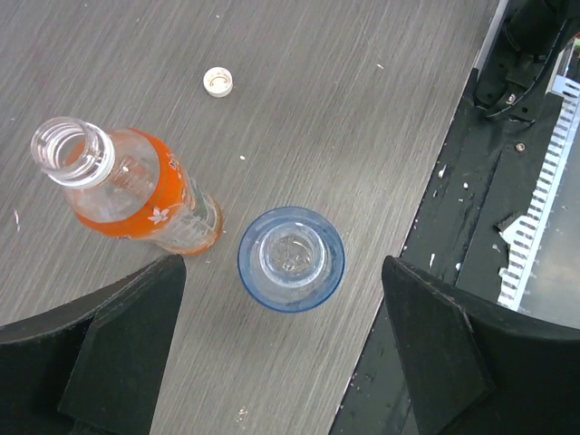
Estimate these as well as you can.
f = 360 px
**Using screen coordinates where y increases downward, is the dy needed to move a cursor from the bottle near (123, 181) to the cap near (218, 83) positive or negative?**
negative

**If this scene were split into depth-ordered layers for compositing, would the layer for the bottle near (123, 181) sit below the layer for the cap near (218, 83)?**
no

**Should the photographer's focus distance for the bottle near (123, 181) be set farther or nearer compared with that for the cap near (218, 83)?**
nearer

